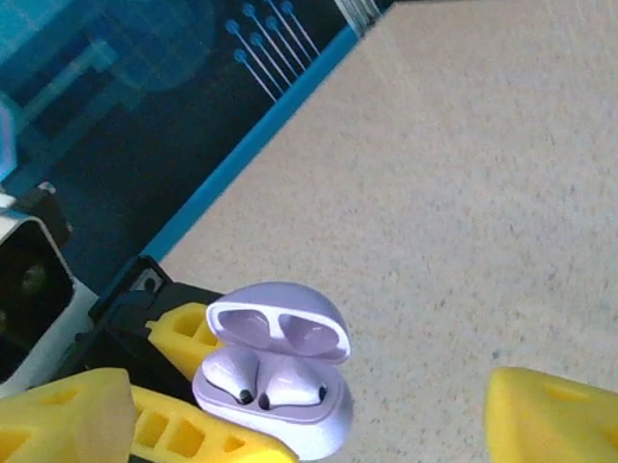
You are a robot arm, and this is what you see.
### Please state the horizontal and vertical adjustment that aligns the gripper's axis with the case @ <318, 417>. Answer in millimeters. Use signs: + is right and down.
(4, 48)

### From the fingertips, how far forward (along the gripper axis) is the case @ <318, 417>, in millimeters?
37

